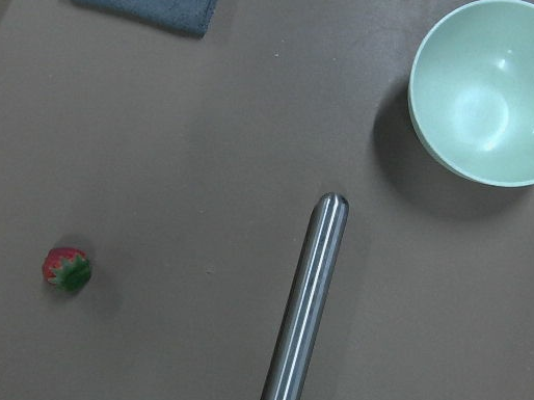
Question: If the image were mirrored left to right before planning, on which side, left or right, would the pale-green bowl @ (504, 85) appear? Return JSON.
Answer: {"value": "left"}

Question: To blur out the pale-green bowl @ (504, 85) for privacy, which half of the image can stay sharp, left or right? Return JSON.
Answer: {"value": "left"}

